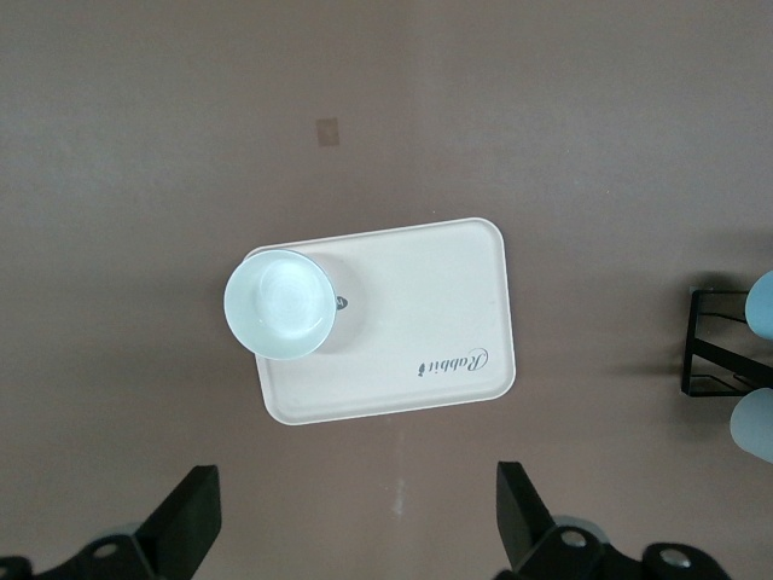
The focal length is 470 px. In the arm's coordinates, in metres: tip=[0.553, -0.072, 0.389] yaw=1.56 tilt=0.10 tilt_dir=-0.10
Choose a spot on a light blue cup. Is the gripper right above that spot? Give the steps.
Light blue cup: pixel (280, 295)
Spot straight below the gripper: (384, 284)
Offset right in the picture ≈ -0.119 m
Offset up in the picture ≈ -0.008 m
Picture right, in the arm's axes = (cos(yaw), sin(yaw)) = (cos(1.56), sin(1.56)) = (0.011, 1.000)
Picture up, in the arm's axes = (-sin(yaw), cos(yaw)) = (-1.000, 0.011)
Move = offset right × picture right + offset up × picture up = -0.119 × (0.011, 1.000) + (-0.008) × (-1.000, 0.011) = (0.007, -0.119) m
Target = tip + move = (0.553, -0.072) + (0.007, -0.119) = (0.560, -0.191) m
Distance to move = √(0.007² + (-0.119)²) = 0.119 m
Lined up (within 0.02 m)? 0.119 ≥ 0.02, so no
